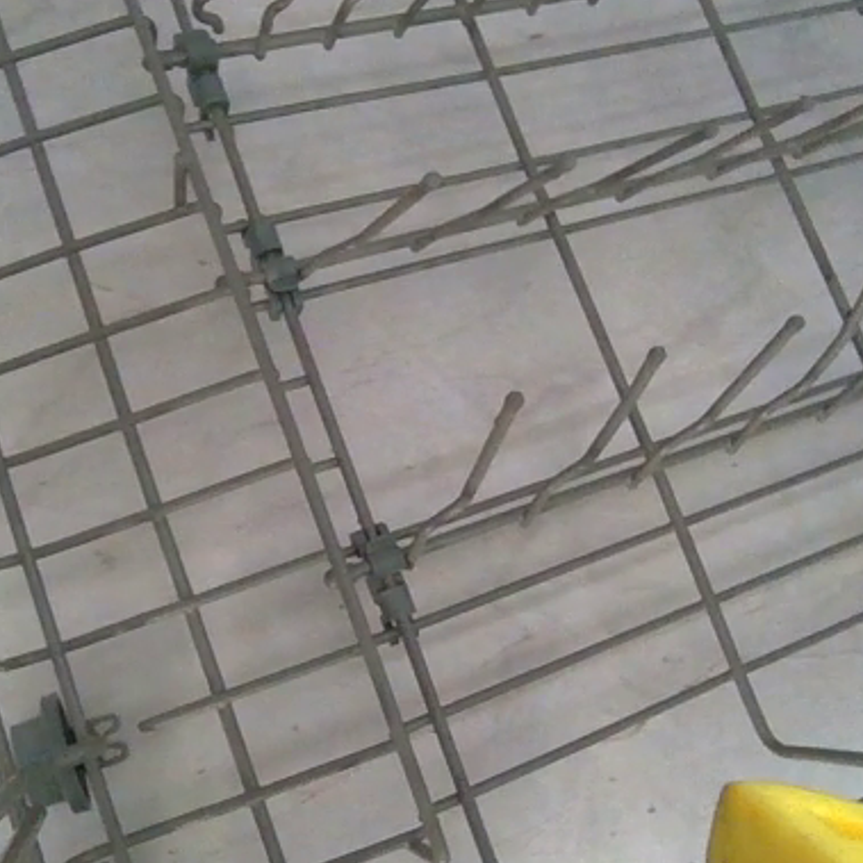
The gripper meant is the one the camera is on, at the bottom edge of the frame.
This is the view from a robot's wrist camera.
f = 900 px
how far do the fingers have to go forward to get to the dish rack located at (19, 158)
Reply in plain English. It's 27.8 cm.
What planar move lines the claw up with the dish rack located at (19, 158), no forward motion? Reply in plain English. 11.4 cm to the left and 4.1 cm up, then it's aligned.
